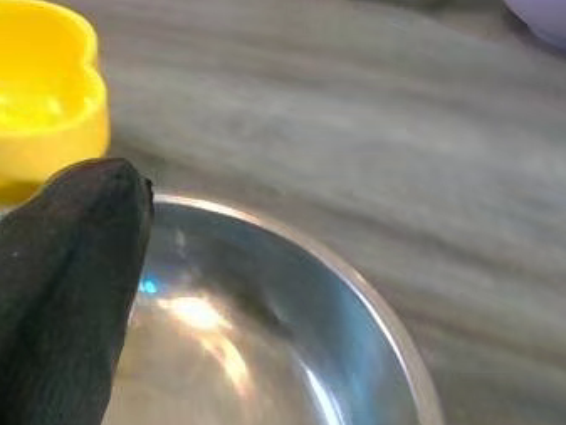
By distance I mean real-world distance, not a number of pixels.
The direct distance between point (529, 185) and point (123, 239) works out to 222 mm.
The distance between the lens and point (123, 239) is 90 mm.
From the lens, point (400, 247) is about 243 mm away.
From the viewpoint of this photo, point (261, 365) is 189 mm away.
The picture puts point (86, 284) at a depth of 77 mm.
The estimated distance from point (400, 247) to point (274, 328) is 69 mm.
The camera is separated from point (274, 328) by 192 mm.
